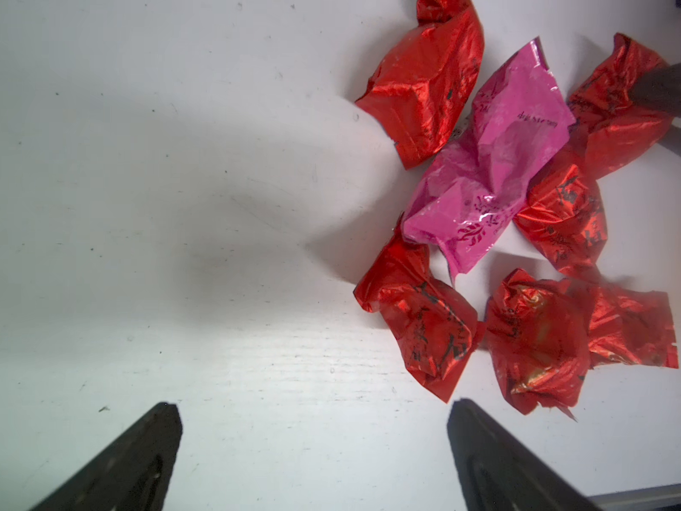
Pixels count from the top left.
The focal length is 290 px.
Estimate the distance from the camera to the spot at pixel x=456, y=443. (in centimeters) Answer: 10 cm
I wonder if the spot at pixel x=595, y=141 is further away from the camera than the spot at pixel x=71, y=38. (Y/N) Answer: Y
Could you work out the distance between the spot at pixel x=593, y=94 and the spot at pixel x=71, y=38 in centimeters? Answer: 31 cm
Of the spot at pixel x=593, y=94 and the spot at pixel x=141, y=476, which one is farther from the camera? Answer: The spot at pixel x=593, y=94
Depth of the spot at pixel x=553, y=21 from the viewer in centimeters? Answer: 21 cm
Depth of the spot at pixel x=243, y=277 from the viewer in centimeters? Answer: 15 cm
